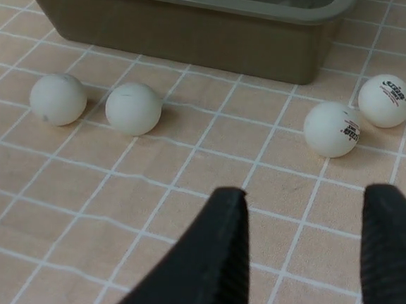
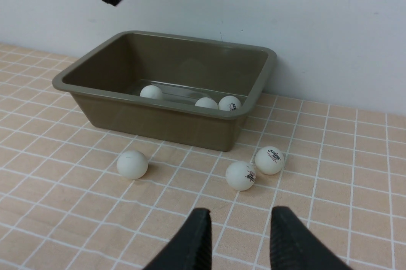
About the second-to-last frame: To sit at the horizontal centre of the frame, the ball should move left.
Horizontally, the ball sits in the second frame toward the left.
